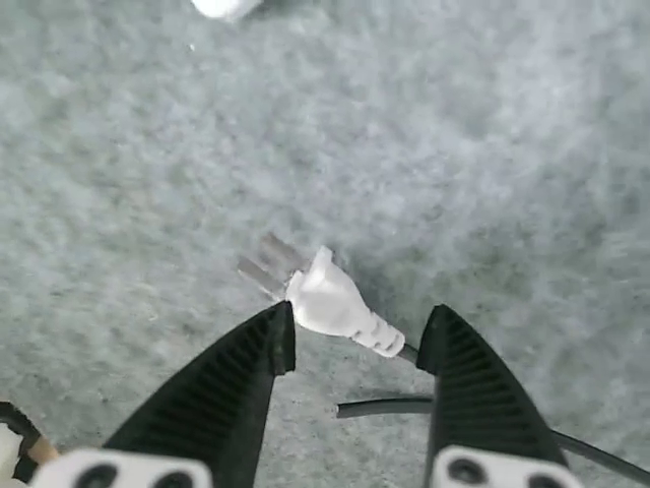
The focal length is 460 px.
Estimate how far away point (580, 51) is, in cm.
10.7
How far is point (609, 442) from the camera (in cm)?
16.3
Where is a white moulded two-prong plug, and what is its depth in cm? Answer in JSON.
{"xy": [328, 305], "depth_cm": 12.4}
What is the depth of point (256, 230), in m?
0.134
